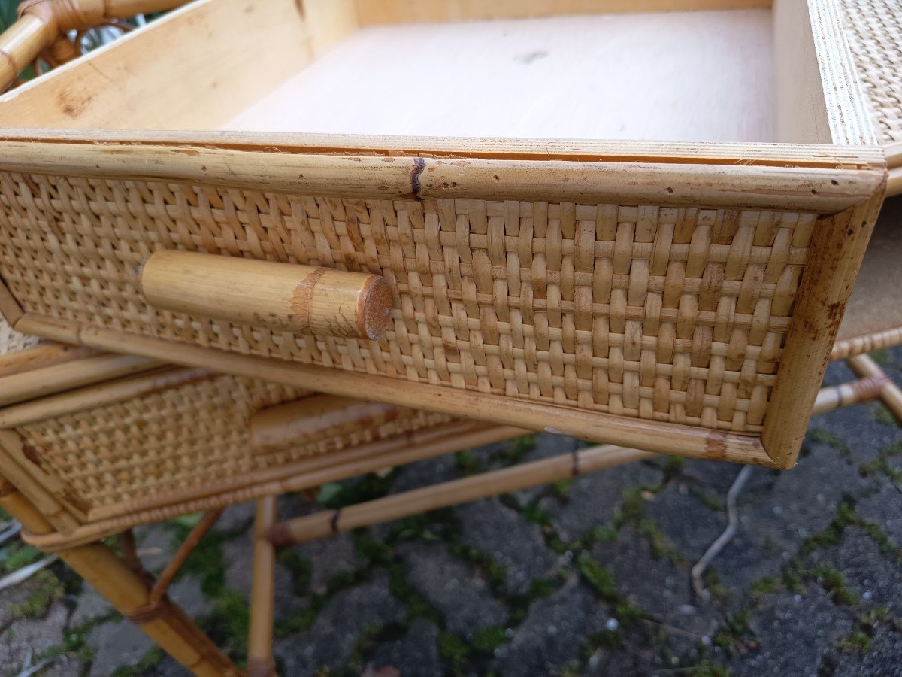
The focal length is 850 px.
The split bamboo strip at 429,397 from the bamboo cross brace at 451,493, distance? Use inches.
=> 8.4
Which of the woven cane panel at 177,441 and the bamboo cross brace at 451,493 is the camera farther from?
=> bamboo cross brace
